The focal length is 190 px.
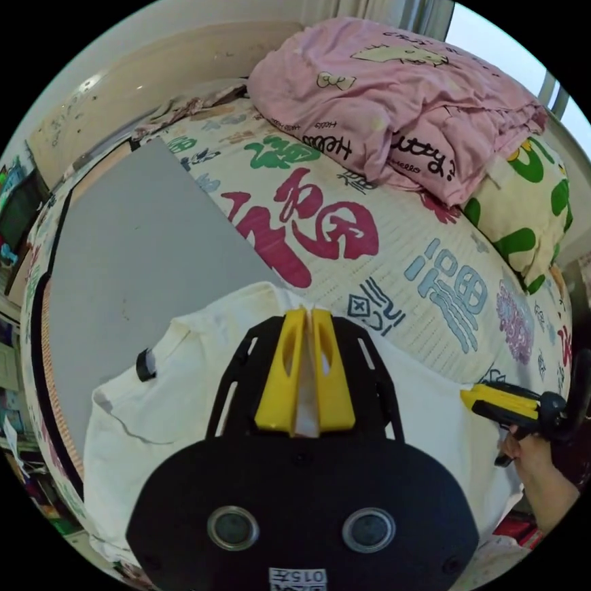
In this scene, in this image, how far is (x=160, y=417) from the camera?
181 mm

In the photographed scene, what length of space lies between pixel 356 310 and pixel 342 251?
9.6cm

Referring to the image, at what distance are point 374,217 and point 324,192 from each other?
0.107 meters

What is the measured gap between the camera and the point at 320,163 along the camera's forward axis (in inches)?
15.39

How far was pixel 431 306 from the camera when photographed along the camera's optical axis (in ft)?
0.840

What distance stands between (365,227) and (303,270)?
142 millimetres

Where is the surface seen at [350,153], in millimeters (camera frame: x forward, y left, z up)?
(345, -114, 313)

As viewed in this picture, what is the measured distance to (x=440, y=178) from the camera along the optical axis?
308mm

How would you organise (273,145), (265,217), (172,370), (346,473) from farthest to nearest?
(273,145) → (265,217) → (172,370) → (346,473)

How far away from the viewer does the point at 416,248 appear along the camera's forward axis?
299 millimetres

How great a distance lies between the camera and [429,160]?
30.0cm

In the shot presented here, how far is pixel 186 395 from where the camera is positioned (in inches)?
7.74

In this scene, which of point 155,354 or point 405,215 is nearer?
point 155,354

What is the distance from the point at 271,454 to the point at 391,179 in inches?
19.51

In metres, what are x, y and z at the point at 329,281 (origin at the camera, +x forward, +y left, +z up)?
(0.264, -0.048, 0.020)

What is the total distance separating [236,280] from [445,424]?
1.217 ft

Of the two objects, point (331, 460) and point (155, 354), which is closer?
point (331, 460)

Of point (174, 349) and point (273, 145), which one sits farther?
point (273, 145)

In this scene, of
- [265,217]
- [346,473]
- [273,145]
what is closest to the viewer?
[346,473]

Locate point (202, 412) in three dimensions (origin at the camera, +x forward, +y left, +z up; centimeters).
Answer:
(19.0, 11.5, -13.8)

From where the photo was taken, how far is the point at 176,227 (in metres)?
0.306

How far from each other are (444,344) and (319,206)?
12.29 inches

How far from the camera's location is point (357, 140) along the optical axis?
1.038ft
